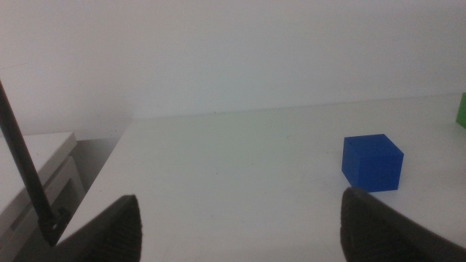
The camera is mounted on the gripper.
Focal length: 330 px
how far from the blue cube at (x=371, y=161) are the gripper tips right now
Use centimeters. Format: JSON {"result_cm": 29.7}
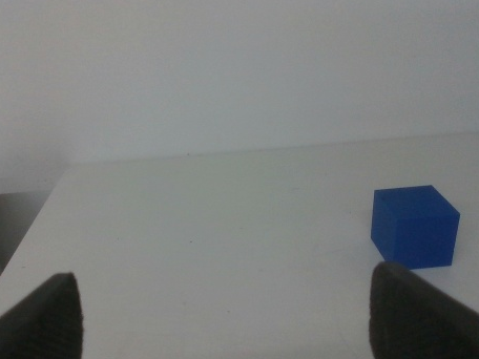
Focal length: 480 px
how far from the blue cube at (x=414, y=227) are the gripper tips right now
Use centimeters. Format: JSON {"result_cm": 29.8}
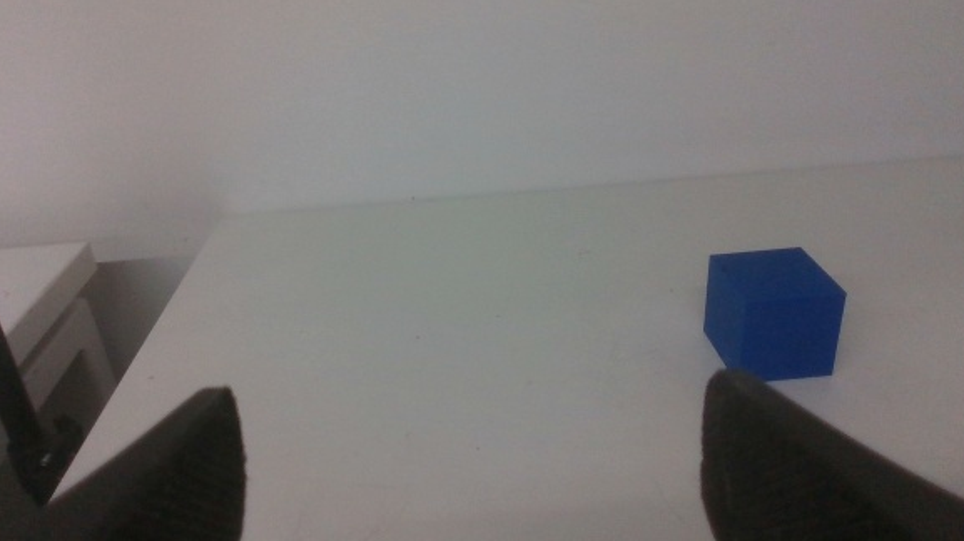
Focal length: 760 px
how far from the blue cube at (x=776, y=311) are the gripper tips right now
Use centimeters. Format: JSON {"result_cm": 29.9}
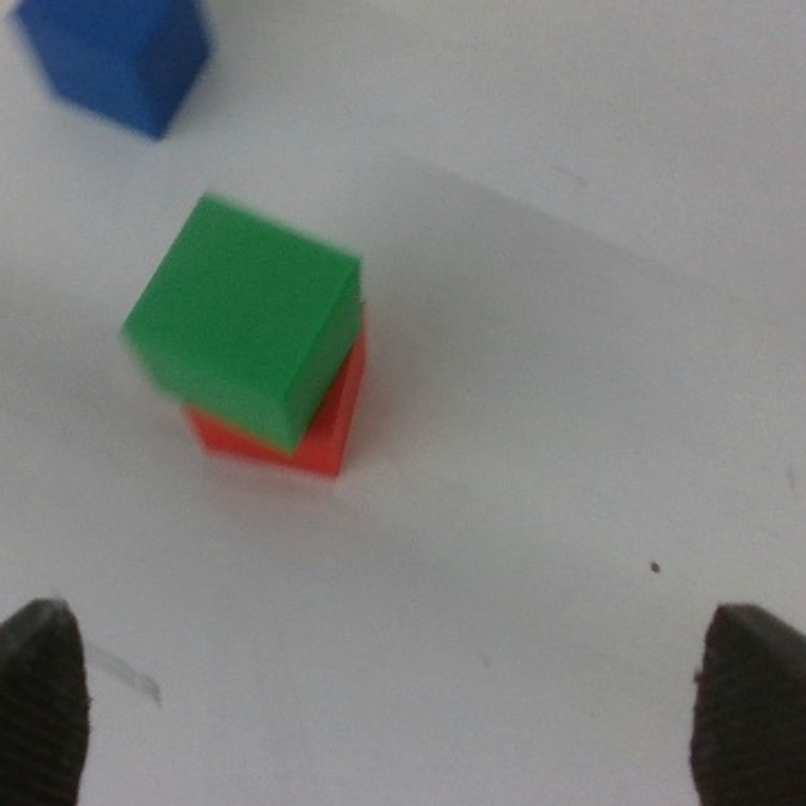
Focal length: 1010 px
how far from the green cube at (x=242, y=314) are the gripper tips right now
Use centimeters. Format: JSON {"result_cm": 18.4}
